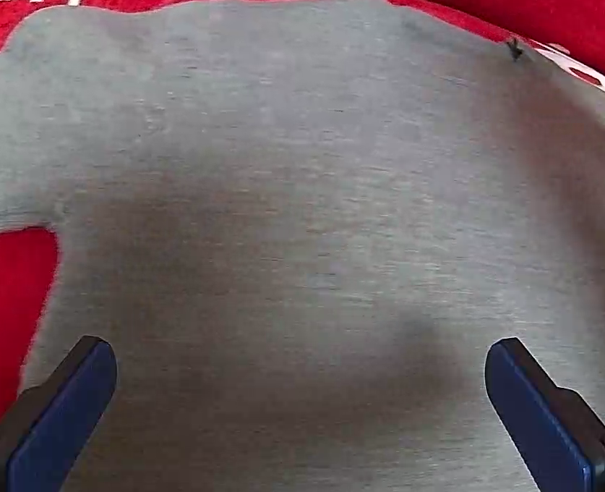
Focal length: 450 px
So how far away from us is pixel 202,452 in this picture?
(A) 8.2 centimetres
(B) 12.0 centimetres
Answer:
B
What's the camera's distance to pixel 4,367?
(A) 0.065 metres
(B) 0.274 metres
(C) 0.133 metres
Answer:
C
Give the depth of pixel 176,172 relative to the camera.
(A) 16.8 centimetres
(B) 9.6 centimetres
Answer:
A
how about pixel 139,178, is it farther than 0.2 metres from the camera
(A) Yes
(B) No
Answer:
B
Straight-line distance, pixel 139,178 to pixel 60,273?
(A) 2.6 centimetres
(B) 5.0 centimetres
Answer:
B
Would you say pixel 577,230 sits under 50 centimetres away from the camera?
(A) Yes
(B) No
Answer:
A
